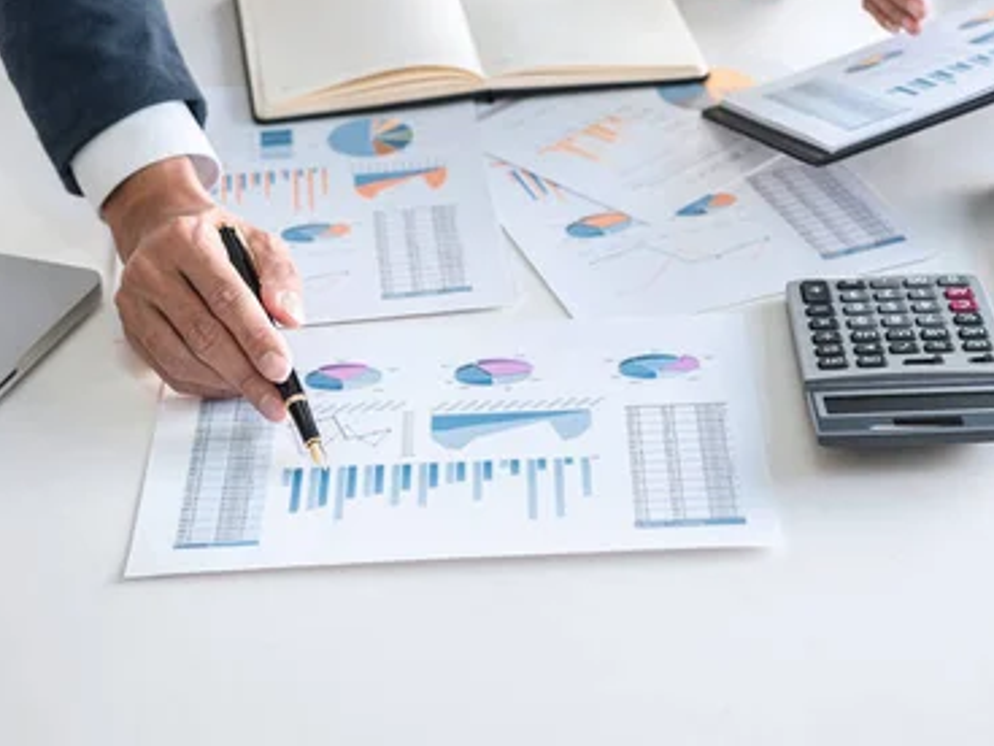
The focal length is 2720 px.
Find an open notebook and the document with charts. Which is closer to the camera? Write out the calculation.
Open notebook: pixel (457, 25), depth ~ 161.1 cm
Document with charts: pixel (471, 452), depth ~ 127.5 cm
Comparison: 127.5 < 161.1
Closer to the camera: document with charts
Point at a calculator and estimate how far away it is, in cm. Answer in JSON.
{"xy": [906, 363], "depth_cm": 129.7}
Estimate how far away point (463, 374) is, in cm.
132.6
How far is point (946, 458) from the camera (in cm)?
127.8
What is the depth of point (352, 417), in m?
1.30
